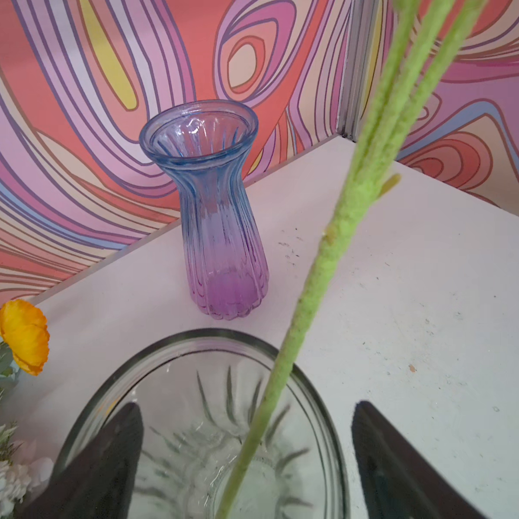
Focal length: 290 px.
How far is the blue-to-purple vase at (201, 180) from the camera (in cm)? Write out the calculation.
Actual span ~ 22.9 cm
Edges: (196, 101), (211, 316)
Span in the image = sqrt((211 - 196)**2 + (316 - 101)**2) = 216 px
Distance = focal length * actual span / span in the image = 290 * 22.9 / 216 = 30.7 cm
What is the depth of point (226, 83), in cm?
47.7
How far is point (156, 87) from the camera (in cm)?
41.9
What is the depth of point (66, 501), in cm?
6.3
